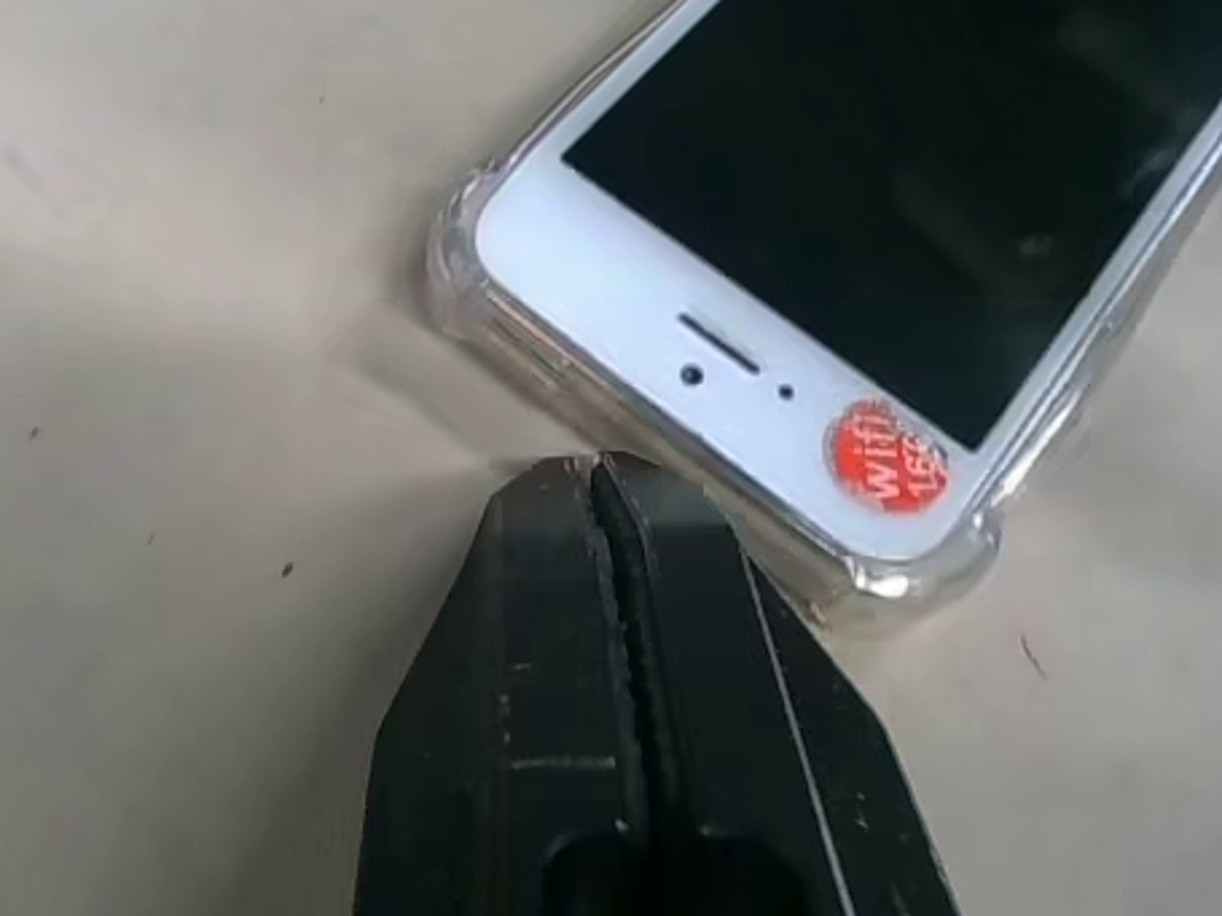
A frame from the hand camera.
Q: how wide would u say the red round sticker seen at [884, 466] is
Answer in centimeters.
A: 1.1 centimeters
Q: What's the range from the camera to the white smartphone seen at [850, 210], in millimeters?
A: 111 millimeters
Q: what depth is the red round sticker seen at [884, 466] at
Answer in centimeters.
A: 9.9 centimeters
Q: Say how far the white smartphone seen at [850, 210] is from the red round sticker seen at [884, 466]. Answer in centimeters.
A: 2.9 centimeters
